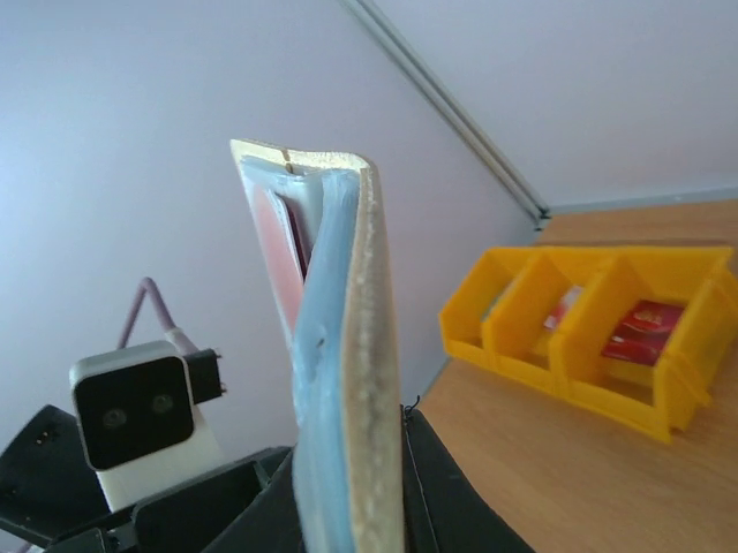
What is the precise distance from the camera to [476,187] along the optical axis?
0.82m

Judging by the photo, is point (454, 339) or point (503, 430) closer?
point (503, 430)

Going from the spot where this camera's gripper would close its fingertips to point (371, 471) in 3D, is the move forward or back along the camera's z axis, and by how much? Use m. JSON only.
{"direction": "back", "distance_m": 0.029}

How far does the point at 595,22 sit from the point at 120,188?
2.045 feet

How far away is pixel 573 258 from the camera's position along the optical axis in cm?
57.7

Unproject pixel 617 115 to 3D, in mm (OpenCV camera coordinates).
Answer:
(324, -203, 579)

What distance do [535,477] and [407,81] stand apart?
2.048 ft

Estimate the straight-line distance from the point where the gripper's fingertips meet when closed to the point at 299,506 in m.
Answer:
0.04

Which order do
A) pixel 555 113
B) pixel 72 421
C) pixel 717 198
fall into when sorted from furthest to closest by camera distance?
pixel 555 113, pixel 717 198, pixel 72 421

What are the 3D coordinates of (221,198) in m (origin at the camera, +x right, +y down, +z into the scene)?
(-0.211, -0.110, 0.666)

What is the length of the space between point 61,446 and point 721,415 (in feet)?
1.62

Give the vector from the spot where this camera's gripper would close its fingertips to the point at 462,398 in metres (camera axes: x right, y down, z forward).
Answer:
(0.141, 0.148, 0.562)

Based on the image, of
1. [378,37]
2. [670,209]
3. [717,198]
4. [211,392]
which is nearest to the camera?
[211,392]

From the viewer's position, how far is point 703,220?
548mm

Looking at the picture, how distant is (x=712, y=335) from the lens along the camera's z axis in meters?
0.40

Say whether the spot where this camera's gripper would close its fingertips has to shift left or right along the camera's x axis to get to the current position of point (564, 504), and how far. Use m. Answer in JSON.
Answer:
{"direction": "right", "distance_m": 0.194}

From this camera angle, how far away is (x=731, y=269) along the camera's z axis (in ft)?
1.56

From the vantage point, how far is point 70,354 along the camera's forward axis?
60.7 centimetres

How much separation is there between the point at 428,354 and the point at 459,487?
0.76 meters

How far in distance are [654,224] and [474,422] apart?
36.0cm

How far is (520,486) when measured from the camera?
489 mm

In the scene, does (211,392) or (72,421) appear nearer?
(211,392)

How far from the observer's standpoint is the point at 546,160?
746mm

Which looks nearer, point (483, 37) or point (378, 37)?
point (483, 37)

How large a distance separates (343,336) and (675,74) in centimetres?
57.7

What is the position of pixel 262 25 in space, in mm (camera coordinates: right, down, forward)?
(-155, -370, 673)

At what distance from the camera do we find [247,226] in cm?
68.1
